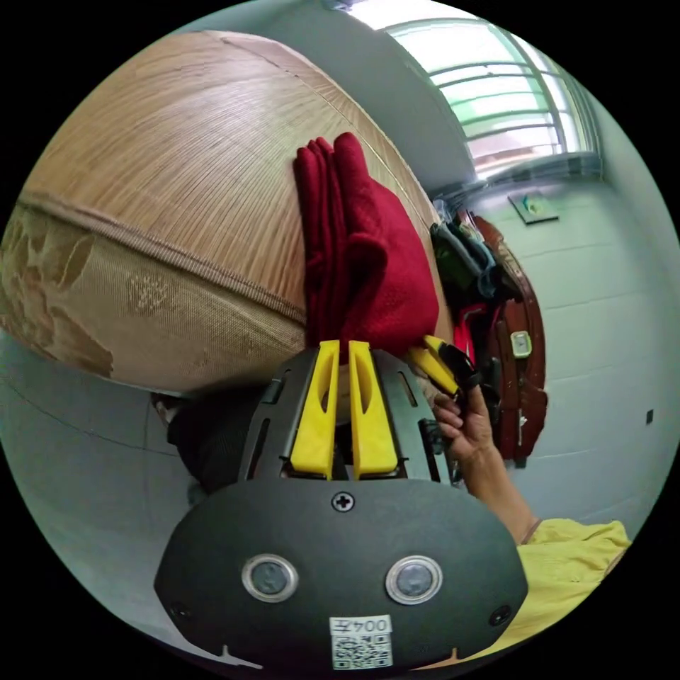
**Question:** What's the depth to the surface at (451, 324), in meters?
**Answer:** The camera is 1.000 m from the surface at (451, 324).

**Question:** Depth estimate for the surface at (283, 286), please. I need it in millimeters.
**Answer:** 206 mm.

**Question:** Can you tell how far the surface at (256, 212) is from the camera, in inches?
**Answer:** The surface at (256, 212) sits about 7.2 in away.

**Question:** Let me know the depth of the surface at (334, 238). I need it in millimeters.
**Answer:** It's roughly 220 mm from the lens.

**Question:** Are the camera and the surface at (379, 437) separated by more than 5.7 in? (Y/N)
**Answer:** N

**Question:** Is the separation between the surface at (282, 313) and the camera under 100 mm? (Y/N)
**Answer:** N

